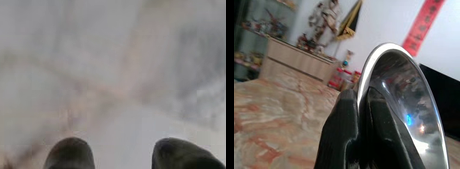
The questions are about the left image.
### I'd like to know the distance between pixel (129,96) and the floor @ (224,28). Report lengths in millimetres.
247 millimetres.

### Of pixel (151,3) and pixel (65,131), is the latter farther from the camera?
No.

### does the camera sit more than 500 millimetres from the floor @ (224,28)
Yes.

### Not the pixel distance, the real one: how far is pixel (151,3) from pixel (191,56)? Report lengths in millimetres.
151 millimetres.

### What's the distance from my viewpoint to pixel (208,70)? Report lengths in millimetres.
717 millimetres.

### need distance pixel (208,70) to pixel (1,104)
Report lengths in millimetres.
424 millimetres.

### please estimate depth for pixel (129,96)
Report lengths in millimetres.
700 millimetres.

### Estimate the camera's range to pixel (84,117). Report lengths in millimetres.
687 millimetres.

